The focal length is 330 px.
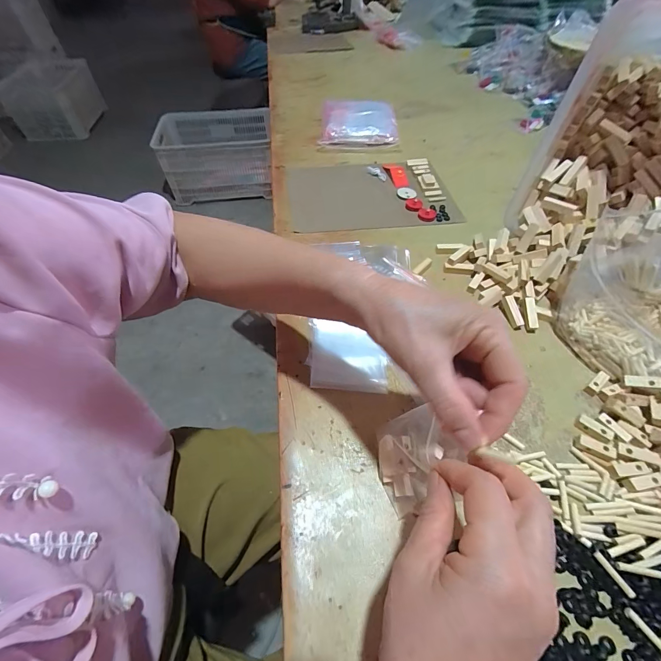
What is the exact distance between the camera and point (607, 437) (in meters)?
0.316

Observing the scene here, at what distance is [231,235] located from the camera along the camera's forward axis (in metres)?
0.301

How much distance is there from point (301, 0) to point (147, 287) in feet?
8.880

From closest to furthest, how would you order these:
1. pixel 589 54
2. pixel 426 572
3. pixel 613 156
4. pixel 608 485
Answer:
pixel 426 572
pixel 608 485
pixel 589 54
pixel 613 156

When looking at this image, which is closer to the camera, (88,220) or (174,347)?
(88,220)

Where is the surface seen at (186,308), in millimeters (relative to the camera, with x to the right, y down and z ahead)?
(-620, -93, 1417)

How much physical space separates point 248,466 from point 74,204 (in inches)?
13.28

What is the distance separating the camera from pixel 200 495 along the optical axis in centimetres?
41.3

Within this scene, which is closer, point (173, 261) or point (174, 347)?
point (173, 261)

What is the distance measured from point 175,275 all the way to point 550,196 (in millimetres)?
490

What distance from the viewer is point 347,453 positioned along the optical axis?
0.316m

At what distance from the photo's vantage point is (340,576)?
0.845ft

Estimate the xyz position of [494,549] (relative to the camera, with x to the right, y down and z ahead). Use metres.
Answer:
(0.073, 0.097, 0.146)

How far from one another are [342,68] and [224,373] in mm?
1231

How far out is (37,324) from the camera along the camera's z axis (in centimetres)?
20.8

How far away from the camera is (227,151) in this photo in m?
1.807

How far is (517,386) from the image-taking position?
0.643 ft

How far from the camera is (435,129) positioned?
30.14 inches

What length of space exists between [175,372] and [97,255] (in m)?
1.247

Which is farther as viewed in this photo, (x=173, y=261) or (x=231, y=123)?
(x=231, y=123)

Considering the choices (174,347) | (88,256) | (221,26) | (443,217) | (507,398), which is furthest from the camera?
(221,26)

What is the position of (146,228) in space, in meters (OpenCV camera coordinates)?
(-0.160, -0.088, 0.285)

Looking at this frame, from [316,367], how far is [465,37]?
154.9 cm
